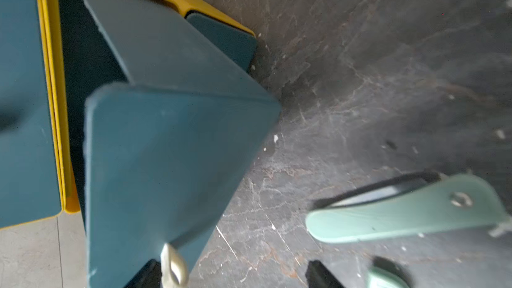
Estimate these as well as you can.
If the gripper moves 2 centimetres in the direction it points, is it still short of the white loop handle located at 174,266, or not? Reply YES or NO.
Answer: NO
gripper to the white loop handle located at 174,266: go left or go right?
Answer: left
